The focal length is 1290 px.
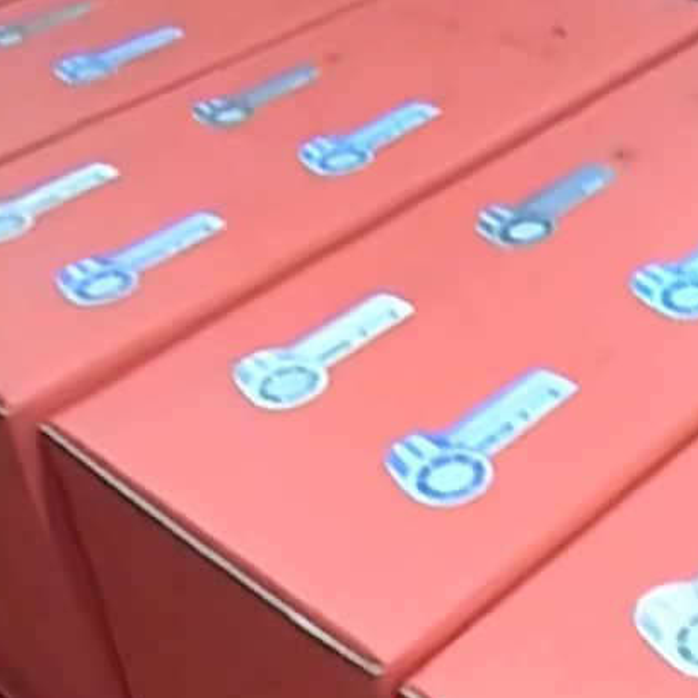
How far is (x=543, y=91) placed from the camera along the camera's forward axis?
259 mm

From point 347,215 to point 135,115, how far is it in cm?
6.9

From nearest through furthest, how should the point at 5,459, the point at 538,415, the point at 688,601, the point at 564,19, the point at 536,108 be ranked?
the point at 688,601 < the point at 538,415 < the point at 5,459 < the point at 536,108 < the point at 564,19

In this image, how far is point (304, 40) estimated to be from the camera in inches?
11.64

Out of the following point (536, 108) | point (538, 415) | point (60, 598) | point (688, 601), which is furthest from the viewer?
point (536, 108)

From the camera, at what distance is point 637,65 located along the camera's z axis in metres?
0.269

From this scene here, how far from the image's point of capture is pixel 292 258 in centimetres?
22.2

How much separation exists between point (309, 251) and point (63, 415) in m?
0.053

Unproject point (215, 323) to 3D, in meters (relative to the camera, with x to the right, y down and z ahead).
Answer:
(-0.021, -0.004, 0.210)

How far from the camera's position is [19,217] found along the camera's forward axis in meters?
0.243

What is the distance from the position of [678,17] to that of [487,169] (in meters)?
0.068

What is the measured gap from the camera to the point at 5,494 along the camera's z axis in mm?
215

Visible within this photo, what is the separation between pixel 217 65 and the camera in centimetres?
29.0

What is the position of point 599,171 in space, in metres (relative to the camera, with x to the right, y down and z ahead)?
(0.045, -0.032, 0.235)

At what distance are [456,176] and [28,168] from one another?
0.086m

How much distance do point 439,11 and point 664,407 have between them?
0.487 feet

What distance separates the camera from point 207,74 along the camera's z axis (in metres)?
0.288

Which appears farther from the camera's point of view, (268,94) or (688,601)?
(268,94)

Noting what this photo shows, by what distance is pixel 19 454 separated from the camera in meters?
0.202

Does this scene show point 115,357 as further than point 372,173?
No

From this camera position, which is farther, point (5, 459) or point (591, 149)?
point (591, 149)

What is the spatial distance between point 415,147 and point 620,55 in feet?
0.180

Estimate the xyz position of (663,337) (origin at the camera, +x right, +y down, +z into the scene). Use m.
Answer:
(0.047, -0.002, 0.194)
